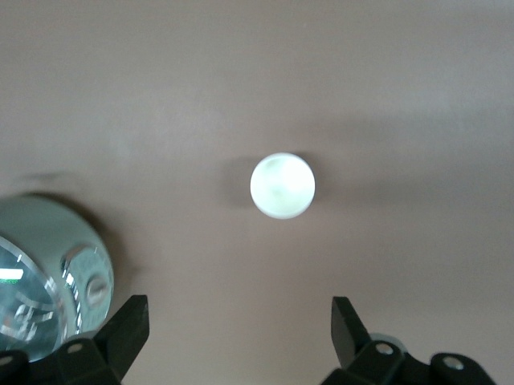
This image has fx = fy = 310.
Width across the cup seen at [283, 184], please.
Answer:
I'd put it at 78 mm.
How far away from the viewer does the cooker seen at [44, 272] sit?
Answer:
353 mm, roughly.
